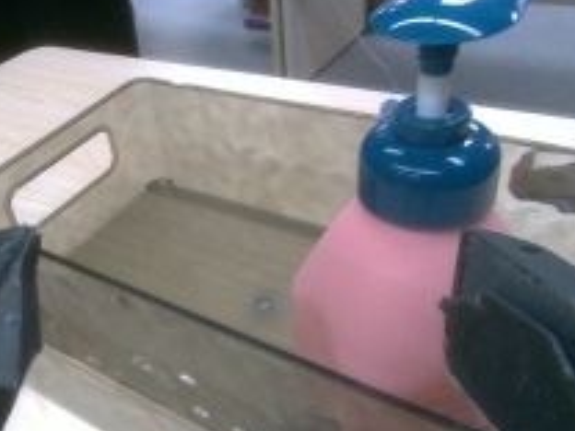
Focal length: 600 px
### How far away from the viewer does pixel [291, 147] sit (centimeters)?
34.7

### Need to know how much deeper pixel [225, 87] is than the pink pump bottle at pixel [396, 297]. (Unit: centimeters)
35.0

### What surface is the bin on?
A light wood-look tabletop

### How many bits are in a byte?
Eight bits

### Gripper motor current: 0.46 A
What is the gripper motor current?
0.46 A

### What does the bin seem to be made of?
It seems to be made of translucent, brownish plastic.

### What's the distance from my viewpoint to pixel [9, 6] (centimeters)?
132.6

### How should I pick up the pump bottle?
Grip it around the body and keep it upright, without pressing down on the pump.

